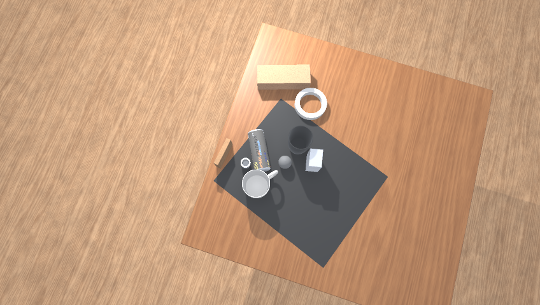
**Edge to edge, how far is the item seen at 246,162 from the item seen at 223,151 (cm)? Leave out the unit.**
5.3

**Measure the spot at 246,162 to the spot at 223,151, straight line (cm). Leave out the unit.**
9.5

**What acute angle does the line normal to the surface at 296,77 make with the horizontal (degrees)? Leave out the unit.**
90

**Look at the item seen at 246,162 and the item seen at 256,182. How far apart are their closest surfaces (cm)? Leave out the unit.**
2.6

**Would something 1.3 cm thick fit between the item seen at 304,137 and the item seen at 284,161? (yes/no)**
Yes.

